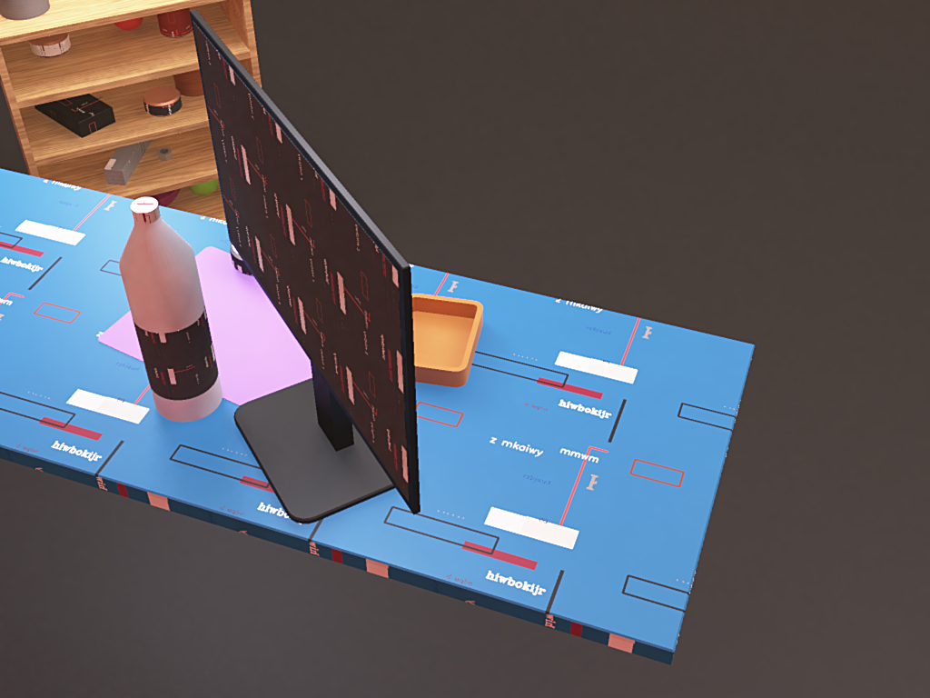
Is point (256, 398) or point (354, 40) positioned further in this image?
point (354, 40)

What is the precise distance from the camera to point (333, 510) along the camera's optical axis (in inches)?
53.62

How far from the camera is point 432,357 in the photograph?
5.130 feet

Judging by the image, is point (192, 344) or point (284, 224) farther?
point (192, 344)

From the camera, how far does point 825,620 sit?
217.3cm

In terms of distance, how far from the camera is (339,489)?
138.3 centimetres

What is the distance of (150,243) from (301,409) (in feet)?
0.99

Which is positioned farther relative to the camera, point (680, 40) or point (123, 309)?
point (680, 40)

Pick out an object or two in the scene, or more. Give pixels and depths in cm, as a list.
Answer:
- monitor (320,303): 122.0 cm

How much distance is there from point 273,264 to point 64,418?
1.237 ft

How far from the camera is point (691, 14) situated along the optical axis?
395.6 centimetres

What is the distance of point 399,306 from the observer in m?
1.00

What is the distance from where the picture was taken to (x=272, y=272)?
135.9 cm

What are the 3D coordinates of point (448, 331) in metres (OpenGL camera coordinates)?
(-0.023, 0.025, -1.603)

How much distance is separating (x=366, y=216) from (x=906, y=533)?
171.3 cm

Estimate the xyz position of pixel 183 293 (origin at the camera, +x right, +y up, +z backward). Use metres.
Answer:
(-0.331, 0.066, -1.347)

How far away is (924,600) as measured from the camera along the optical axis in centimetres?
220.6

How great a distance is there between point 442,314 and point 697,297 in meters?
1.38
